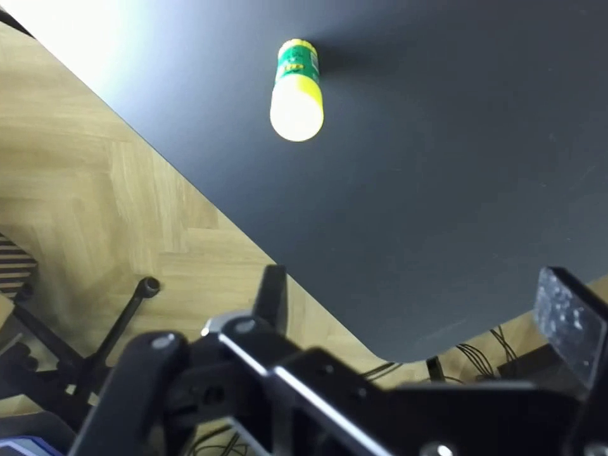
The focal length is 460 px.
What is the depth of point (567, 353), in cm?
14.1
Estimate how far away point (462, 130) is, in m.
0.404
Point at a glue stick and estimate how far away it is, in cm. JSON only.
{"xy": [296, 92], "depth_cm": 26.3}
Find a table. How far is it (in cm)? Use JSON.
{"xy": [458, 209], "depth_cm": 45.3}
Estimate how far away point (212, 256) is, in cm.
142.2
